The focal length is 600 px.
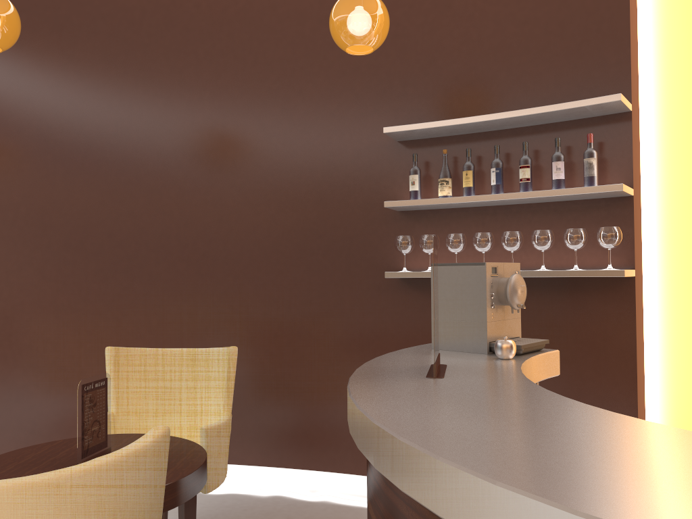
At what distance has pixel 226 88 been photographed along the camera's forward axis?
4.18 m

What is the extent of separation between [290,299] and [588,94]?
220 cm

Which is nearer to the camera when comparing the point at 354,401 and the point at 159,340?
the point at 354,401

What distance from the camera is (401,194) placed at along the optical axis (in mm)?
3800

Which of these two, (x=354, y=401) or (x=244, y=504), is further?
(x=244, y=504)

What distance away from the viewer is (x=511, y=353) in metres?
2.06

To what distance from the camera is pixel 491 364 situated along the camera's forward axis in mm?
1967

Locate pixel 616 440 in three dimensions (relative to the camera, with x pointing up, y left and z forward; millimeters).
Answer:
(-324, -483, 1070)

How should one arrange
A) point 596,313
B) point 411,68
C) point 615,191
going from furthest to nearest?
point 411,68
point 596,313
point 615,191

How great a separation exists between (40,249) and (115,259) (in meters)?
0.56

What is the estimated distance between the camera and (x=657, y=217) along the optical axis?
12.4 ft

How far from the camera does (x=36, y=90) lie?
434cm

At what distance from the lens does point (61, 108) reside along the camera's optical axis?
170 inches

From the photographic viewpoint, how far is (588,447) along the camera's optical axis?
1034 millimetres

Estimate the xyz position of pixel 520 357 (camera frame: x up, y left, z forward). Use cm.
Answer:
(-35, -62, 213)

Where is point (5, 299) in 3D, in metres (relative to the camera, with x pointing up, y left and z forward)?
(-0.28, 2.45, 4.31)

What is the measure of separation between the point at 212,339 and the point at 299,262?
821 mm

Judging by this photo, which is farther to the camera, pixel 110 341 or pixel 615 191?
pixel 110 341

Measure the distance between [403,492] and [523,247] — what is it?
8.45 feet

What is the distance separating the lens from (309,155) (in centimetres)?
402

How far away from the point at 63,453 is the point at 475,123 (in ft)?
8.57

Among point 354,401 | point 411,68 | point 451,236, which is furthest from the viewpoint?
point 411,68

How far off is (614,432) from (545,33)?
2.86 m
